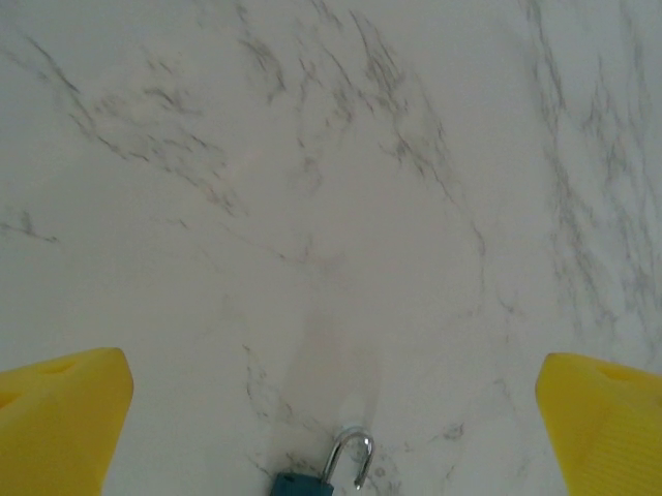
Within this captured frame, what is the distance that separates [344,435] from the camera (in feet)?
0.557

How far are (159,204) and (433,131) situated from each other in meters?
0.132

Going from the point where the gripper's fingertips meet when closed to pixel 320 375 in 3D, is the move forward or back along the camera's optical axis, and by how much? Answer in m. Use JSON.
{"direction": "forward", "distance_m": 0.073}

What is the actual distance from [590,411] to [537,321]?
0.545 feet

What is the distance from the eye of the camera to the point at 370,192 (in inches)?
7.16

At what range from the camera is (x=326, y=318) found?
17.0 centimetres

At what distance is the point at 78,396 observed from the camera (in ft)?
0.255

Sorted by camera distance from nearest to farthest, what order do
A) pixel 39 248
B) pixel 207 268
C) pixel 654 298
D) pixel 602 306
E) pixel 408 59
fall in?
1. pixel 39 248
2. pixel 207 268
3. pixel 408 59
4. pixel 602 306
5. pixel 654 298

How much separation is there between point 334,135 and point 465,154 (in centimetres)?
7.6

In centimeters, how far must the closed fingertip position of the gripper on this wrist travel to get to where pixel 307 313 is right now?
7.2

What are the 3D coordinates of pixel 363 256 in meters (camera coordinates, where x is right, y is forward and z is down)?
(0.015, 0.179, 0.005)

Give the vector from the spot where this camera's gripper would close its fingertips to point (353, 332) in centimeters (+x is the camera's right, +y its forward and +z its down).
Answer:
(0.9, 8.1, 0.8)

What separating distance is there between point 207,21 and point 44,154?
7.5 cm

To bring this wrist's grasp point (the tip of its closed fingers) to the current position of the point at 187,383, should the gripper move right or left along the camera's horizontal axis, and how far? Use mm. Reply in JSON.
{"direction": "left", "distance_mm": 52}

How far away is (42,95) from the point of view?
5.05 inches

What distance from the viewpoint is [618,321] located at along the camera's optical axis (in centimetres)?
26.4

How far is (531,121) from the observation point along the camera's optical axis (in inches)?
9.11

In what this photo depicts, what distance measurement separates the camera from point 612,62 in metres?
0.269

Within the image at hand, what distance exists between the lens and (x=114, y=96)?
0.137m

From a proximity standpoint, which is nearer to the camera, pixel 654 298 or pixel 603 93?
pixel 603 93

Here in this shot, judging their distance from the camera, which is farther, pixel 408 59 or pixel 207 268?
pixel 408 59

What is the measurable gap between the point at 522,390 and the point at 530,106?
0.526ft

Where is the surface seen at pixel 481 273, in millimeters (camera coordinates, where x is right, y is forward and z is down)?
(79, 210, 14)

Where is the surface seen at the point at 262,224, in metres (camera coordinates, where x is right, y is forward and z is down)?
(-0.026, 0.159, -0.008)

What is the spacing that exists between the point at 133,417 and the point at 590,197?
0.901ft

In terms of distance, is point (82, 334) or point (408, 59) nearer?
point (82, 334)

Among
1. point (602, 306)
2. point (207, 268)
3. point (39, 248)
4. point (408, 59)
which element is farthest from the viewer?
point (602, 306)
